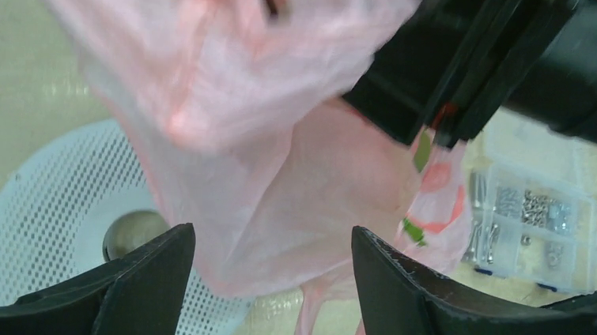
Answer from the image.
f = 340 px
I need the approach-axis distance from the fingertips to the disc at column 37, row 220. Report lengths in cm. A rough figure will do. The disc at column 37, row 220: 5 cm.
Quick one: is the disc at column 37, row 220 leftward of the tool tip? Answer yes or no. yes
